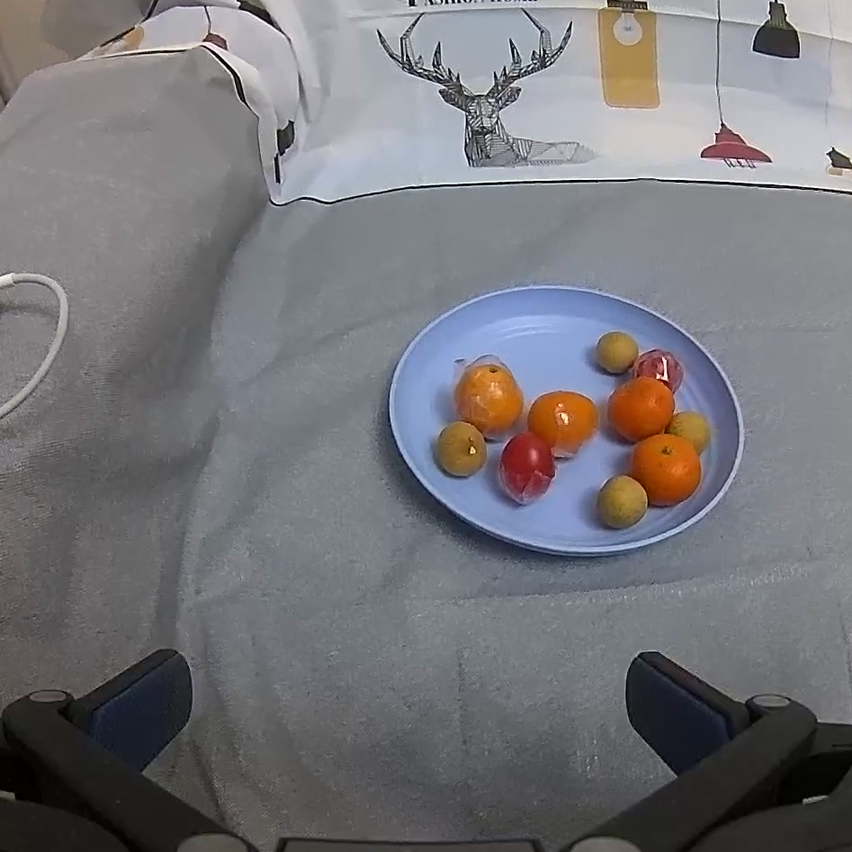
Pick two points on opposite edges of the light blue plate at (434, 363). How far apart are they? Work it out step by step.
Physical size ≈ 19.7 cm
Edge pixels: (394, 372), (738, 470)
Size in pixels = √((738 - 394)² + (470 - 372)²) = 358 px
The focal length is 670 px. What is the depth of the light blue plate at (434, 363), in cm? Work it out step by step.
Distance from the camera = focal length · physical size / size in pixels = 670 · 19.7 / 358 = 36.9 cm
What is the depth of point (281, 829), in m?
0.256
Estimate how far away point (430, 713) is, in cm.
28.6
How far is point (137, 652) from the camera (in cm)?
26.8
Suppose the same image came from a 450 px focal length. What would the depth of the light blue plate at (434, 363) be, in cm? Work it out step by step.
Distance from the camera = focal length · physical size / size in pixels = 450 · 19.7 / 358 = 24.8 cm
